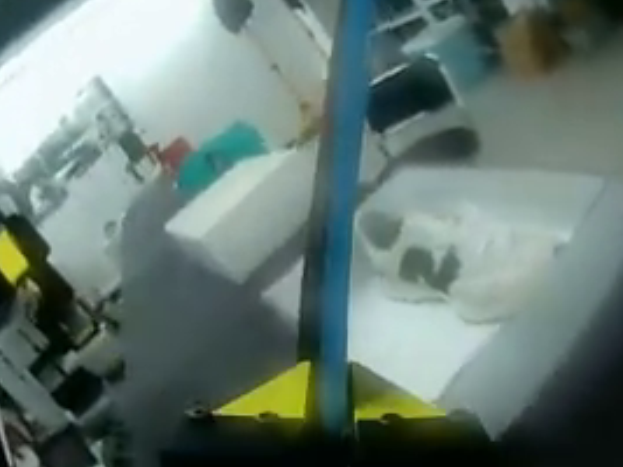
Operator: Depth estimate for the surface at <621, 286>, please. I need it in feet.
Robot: Close to 1.4 feet.
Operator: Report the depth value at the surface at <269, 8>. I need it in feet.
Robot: It's 14.4 feet away.
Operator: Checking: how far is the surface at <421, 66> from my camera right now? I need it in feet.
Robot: 4.9 feet or so.
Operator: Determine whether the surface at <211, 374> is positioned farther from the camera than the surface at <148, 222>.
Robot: No.
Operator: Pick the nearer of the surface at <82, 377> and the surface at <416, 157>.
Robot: I'd say the surface at <416, 157>.
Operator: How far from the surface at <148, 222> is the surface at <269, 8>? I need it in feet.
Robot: My estimate is 9.4 feet.
